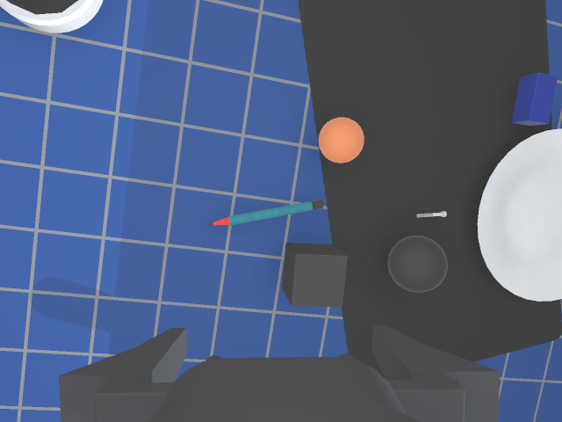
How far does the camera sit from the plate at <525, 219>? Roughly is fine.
43 cm.
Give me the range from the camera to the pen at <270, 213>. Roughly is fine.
38 cm.
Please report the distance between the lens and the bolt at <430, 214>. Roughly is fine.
41 cm.
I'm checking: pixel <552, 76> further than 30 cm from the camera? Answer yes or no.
Yes.
